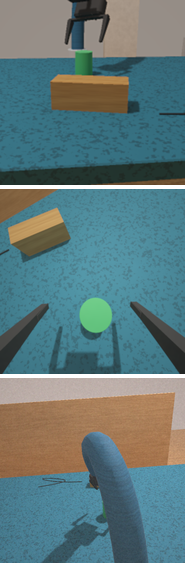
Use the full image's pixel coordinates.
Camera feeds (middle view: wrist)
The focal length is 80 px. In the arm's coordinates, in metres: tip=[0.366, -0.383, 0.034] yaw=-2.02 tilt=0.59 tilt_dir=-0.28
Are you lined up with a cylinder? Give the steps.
Cylinder: pixel (95, 315)
Spot straight below the gripper: (91, 304)
Offset right in the image: about 0.006 m
Offset up in the image: about -0.016 m
Image right, in the arm's axes = (cos(yaw), sin(yaw)) = (cos(-2.02), sin(-2.02)) = (-0.434, -0.901)
Image up, in the arm's axes = (-sin(yaw), cos(yaw)) = (0.901, -0.434)
Move = offset right * image right + offset up * image up = 0.006 * (-0.434, -0.901) + (-0.016) * (0.901, -0.434) = (-0.017, 0.002) m
Target = tip + move = (0.366, -0.383) + (-0.017, 0.002) = (0.349, -0.381) m
Length of the move = sqrt((-0.017)^2 + 0.002^2) = 0.017 m
Lined up (within 0.02 m)? 0.017 < 0.02, so yes
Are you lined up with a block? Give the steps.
Block: pixel (39, 233)
Spot straight below the gripper: (91, 304)
Offset right in the image: about -0.131 m
Offset up in the image: about 0.175 m
Image right, in the arm's axes = (cos(yaw), sin(yaw)) = (cos(-2.02), sin(-2.02)) = (-0.434, -0.901)
Image up, in the arm's axes = (-sin(yaw), cos(yaw)) = (0.901, -0.434)
Move = offset right * image right + offset up * image up = -0.131 * (-0.434, -0.901) + 0.175 * (0.901, -0.434) = (0.215, 0.042) m
Target = tip + move = (0.366, -0.383) + (0.215, 0.042) = (0.581, -0.341) m
Length of the move = sqrt(0.215^2 + 0.042^2) = 0.219 m
Lined up (within 0.02 m)? 0.219 >= 0.02, so no
